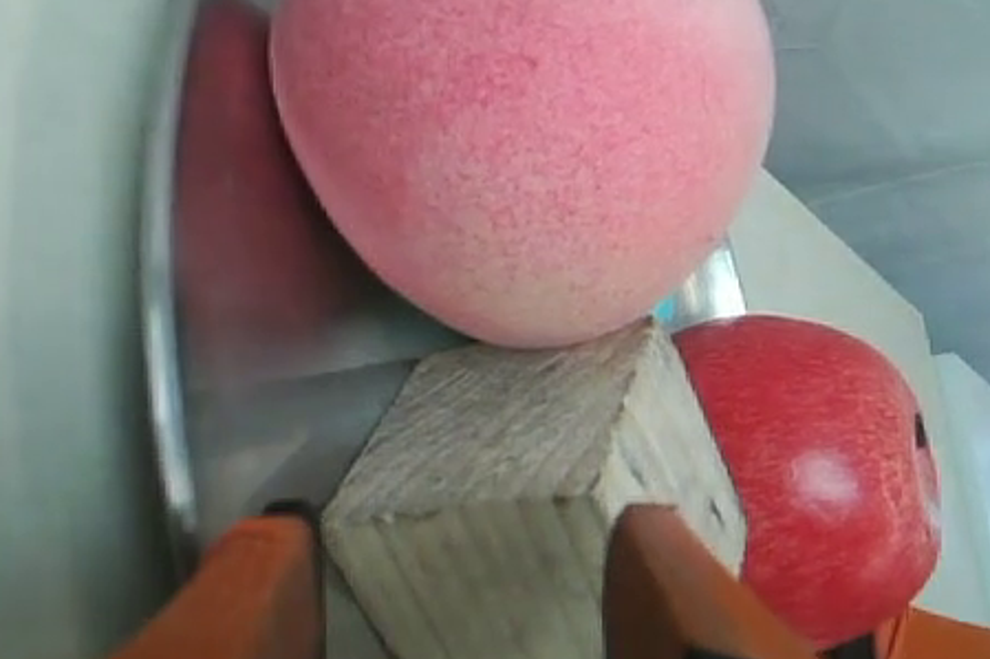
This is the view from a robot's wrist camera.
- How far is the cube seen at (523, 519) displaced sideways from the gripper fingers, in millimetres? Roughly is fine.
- right: 7mm
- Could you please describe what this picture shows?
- The picture shows a close-up view of orange gripper fingers at a wooden block, with a large pink, peach-like object and a shiny red, apple-like fruit beside it, and a shiny metallic surface behind.
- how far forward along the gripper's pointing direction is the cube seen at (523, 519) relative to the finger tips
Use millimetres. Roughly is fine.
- about 29mm
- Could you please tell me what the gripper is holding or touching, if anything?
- The gripper's orange fingers are on either side of a wooden block and appear to be holding it.
